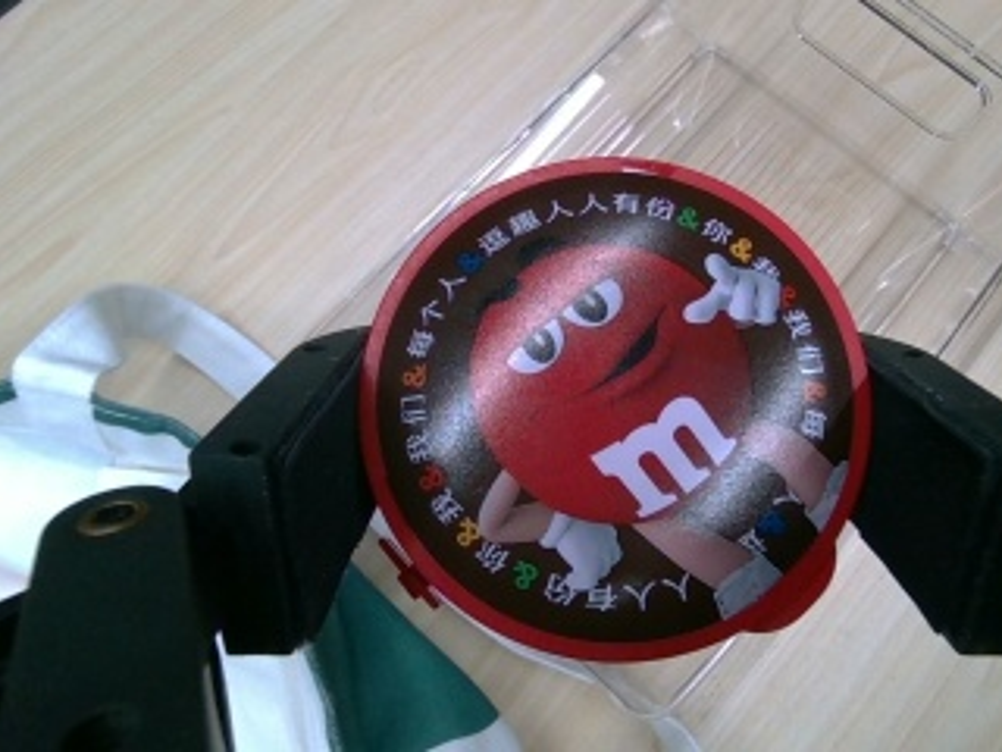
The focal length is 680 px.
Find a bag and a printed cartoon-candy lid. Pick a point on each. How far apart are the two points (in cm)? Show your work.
Bag: at (14, 446), depth: about 23.4 cm
Printed cartoon-candy lid: at (618, 396), depth: about 7.4 cm
Gap in the image plane: about 19.7 cm
Depth gap = 23.4 - 7.4 = 16.0 cm
Total distance = sqrt(gap in the image plane^2 + depth gap^2) = sqrt(19.7^2 + 16.0^2) = 25.4 cm
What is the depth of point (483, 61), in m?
0.331
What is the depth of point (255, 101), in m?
0.322
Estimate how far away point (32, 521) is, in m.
0.233
